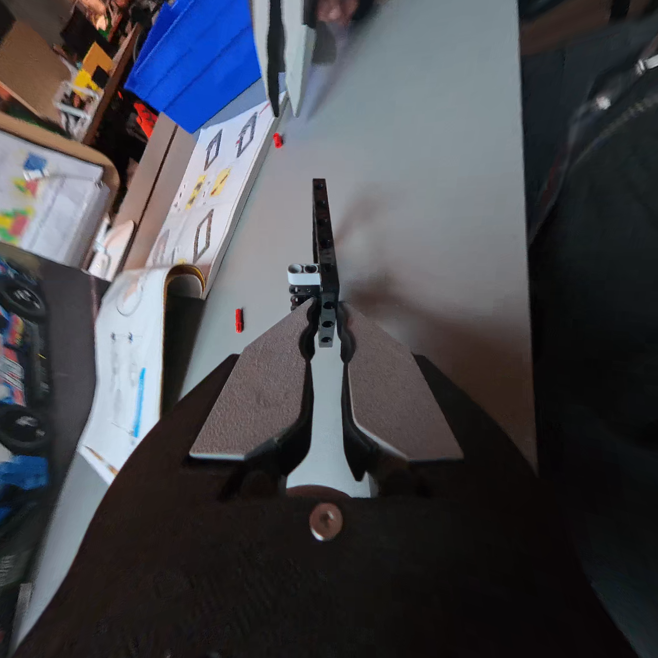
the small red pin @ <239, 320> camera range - 0.247 metres
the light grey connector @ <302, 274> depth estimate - 0.143 metres
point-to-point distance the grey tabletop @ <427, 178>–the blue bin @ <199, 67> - 0.426 metres
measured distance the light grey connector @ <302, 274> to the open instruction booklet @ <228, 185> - 0.266 metres
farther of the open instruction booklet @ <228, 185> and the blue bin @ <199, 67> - the blue bin
